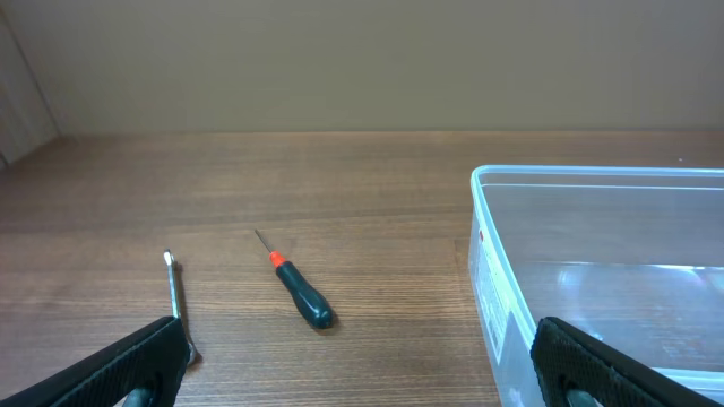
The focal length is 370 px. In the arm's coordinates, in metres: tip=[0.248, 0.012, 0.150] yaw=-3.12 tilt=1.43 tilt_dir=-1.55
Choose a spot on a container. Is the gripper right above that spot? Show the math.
Container: pixel (596, 237)
Where the gripper would land: below the picture
Offset right in the picture ~ 0.209 m
Offset up in the picture ~ 0.196 m
Picture right, in the arm's axes = (cos(yaw), sin(yaw)) = (cos(-3.12), sin(-3.12)) = (-1.000, -0.022)
Picture up, in the arm's axes = (-sin(yaw), cos(yaw)) = (0.022, -1.000)
Move = offset right * picture right + offset up * picture up = 0.209 * (-1.000, -0.022) + 0.196 * (0.022, -1.000) = (-0.205, -0.201) m
New position = tip + move = (0.248, 0.012) + (-0.205, -0.201) = (0.043, -0.189) m
Length of the move = sqrt((-0.205)**2 + (-0.201)**2) = 0.287 m
Lined up (within 0.02 m)? 0.287 >= 0.02, so no
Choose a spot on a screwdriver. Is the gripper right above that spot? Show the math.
Screwdriver: pixel (312, 305)
Where the gripper would land: below the picture
Offset right in the picture ~ -0.041 m
Offset up in the picture ~ 0.136 m
Picture right, in the arm's axes = (cos(yaw), sin(yaw)) = (cos(-3.12), sin(-3.12)) = (-1.000, -0.022)
Picture up, in the arm's axes = (-sin(yaw), cos(yaw)) = (0.022, -1.000)
Move = offset right * picture right + offset up * picture up = -0.041 * (-1.000, -0.022) + 0.136 * (0.022, -1.000) = (0.044, -0.135) m
New position = tip + move = (0.248, 0.012) + (0.044, -0.135) = (0.292, -0.123) m
Length of the move = sqrt(0.044**2 + (-0.135)**2) = 0.142 m
Lined up (within 0.02 m)? 0.142 >= 0.02, so no
